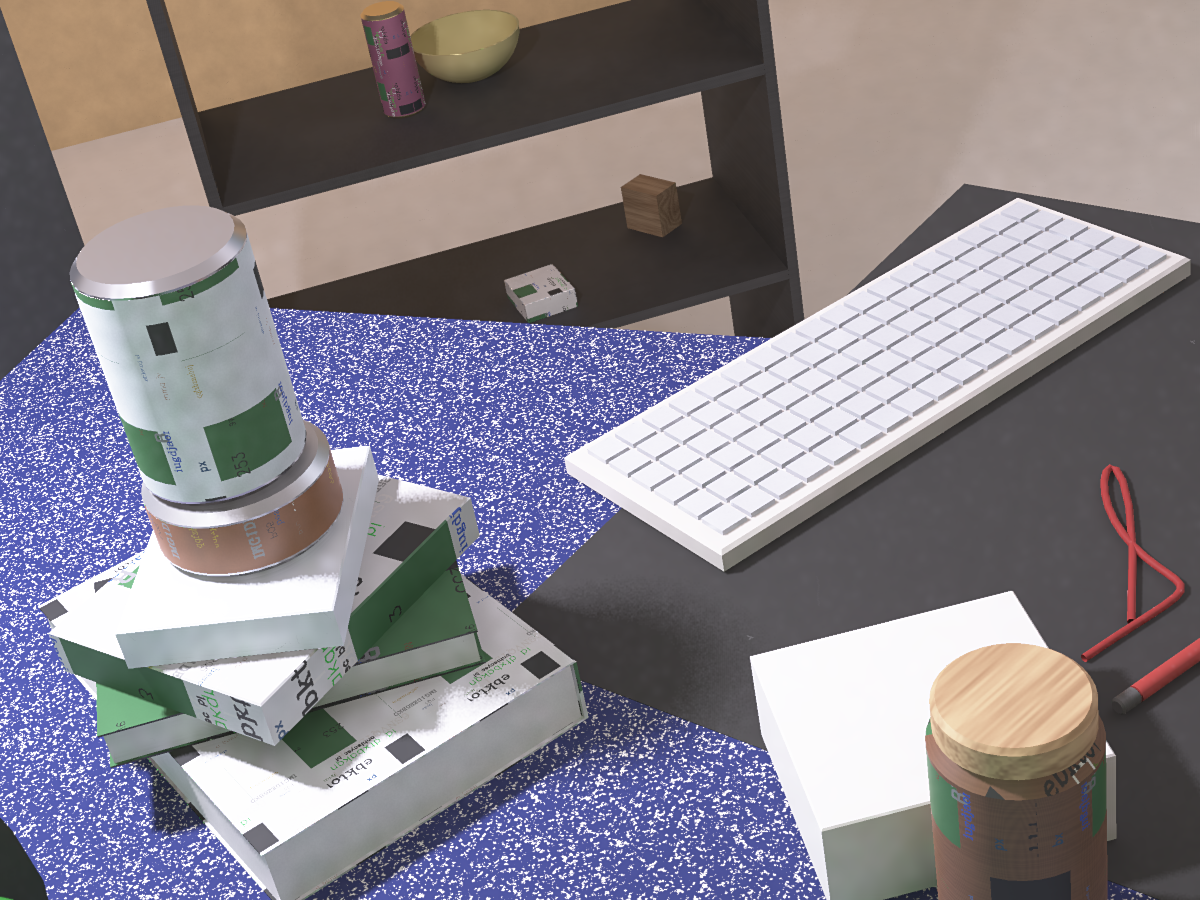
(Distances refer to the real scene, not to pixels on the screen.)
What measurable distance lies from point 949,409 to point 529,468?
229 millimetres

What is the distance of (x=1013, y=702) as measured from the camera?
2.120ft

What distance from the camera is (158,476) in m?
0.802

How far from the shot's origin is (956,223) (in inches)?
46.53

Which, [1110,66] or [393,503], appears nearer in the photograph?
[393,503]

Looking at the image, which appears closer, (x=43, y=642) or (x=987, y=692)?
(x=987, y=692)

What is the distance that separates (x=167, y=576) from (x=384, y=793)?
0.137 meters

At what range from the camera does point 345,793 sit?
2.603 ft

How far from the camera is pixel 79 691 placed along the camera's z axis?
36.82 inches

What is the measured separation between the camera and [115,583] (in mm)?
870

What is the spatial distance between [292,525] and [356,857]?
145mm

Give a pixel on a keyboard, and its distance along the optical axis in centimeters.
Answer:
(870, 378), 102.2 centimeters

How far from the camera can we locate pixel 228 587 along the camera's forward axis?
817 mm

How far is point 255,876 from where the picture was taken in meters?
0.809

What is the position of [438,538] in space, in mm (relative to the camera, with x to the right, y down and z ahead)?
(-74, 41, 867)

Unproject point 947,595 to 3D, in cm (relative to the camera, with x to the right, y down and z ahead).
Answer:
(16.4, 6.9, 89.0)

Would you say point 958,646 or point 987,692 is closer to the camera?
point 987,692

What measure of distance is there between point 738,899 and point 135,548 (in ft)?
1.418
